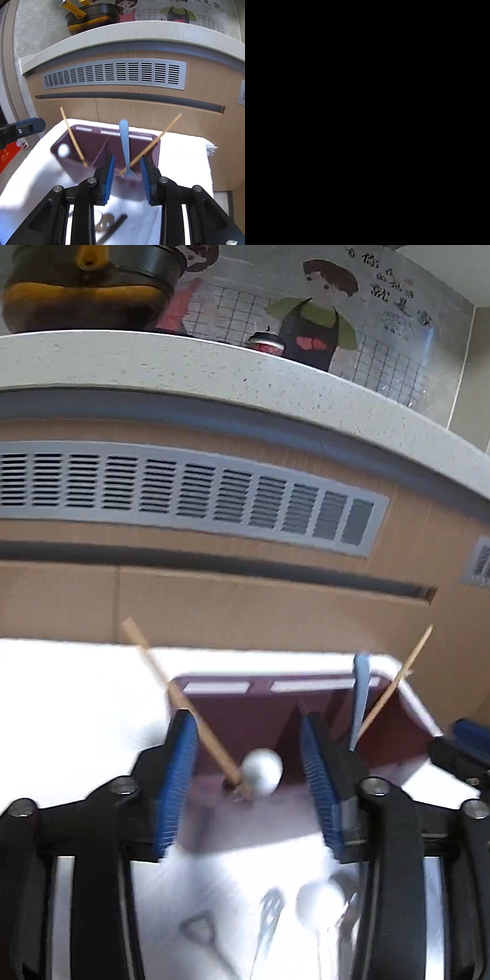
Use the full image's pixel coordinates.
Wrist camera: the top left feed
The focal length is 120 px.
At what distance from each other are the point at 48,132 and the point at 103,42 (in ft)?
1.242

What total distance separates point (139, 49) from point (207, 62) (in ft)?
0.621

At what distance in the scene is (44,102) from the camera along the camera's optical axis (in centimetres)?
52.0

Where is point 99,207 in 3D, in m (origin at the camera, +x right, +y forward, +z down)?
(-0.048, 0.183, 0.168)

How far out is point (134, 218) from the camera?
16.0 centimetres

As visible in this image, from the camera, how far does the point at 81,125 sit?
244 mm

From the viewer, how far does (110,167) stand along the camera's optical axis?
0.099 m

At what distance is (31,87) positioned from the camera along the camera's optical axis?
507 mm

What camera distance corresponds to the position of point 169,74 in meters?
0.278

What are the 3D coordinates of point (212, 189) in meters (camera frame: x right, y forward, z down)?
(0.206, 0.173, 0.152)

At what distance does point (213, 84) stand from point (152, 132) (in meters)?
0.251

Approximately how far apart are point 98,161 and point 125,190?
67mm

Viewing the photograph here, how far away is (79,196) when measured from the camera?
0.059 metres

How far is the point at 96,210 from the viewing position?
177mm

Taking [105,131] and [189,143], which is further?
[189,143]

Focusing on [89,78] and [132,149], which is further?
[89,78]
